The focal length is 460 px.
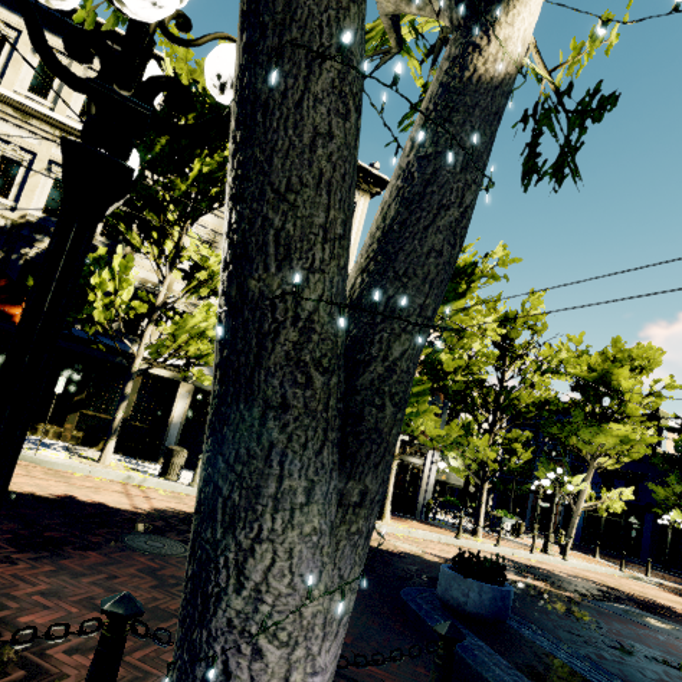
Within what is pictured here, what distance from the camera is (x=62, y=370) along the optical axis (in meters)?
14.7

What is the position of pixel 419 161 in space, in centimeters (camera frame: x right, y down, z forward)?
(28, -66, 180)

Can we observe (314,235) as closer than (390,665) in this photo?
Yes

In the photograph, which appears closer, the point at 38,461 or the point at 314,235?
the point at 314,235

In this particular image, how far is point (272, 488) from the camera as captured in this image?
110 cm

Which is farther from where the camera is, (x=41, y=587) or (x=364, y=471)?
(x=41, y=587)

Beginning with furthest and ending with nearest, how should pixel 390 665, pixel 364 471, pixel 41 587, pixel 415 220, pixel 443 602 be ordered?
pixel 443 602
pixel 390 665
pixel 41 587
pixel 415 220
pixel 364 471

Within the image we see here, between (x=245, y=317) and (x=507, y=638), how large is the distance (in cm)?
681

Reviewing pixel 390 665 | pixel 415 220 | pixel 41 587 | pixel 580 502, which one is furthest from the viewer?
pixel 580 502

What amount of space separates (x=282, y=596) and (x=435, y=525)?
2056 cm

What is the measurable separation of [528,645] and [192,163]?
11.5 meters

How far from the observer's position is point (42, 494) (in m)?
7.46

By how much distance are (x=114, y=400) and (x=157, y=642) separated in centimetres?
1508

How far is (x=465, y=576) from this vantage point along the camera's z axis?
255 inches

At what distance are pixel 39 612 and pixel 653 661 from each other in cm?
891

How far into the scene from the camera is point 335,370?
1.22 metres

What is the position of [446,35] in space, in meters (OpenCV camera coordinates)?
(0.83, -2.45, 3.97)

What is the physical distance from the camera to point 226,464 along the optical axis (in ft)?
3.71

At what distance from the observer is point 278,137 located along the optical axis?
3.81 ft

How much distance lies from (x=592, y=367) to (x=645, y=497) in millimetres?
21410

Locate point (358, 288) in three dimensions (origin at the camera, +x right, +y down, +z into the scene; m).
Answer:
(0.06, -0.18, 1.62)

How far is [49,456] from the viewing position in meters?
10.5

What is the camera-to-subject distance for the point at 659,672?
22.6 ft
